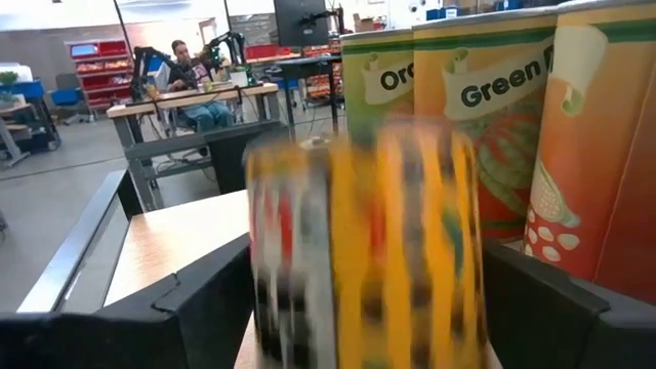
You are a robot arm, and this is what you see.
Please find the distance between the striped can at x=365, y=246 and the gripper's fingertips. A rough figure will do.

roughly 46mm

